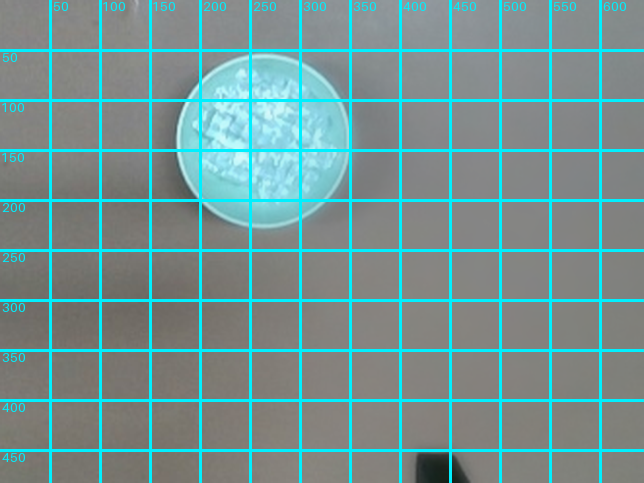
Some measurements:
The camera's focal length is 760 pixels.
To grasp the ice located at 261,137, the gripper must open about 108 mm.
